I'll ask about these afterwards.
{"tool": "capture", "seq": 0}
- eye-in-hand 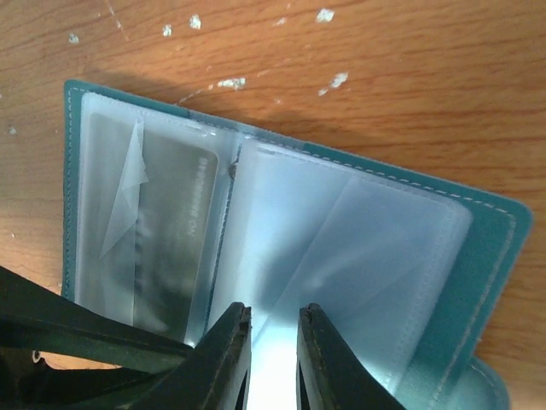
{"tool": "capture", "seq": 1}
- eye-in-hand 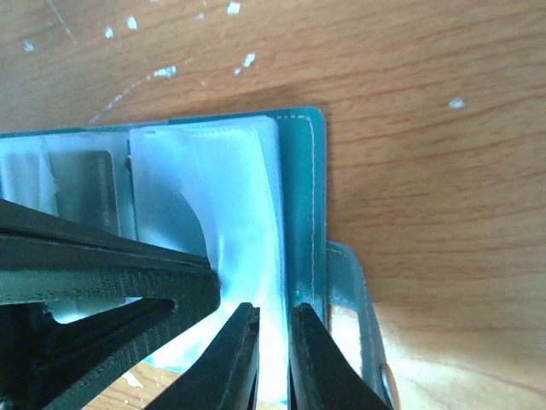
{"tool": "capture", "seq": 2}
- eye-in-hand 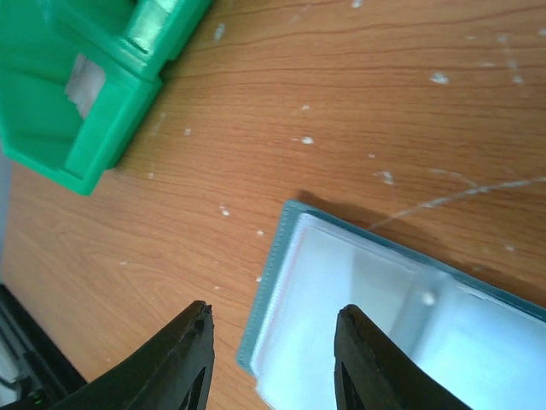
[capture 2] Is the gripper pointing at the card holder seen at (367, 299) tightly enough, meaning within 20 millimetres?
nope
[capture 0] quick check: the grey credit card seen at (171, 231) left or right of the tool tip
left
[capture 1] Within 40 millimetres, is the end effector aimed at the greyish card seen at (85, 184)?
nope
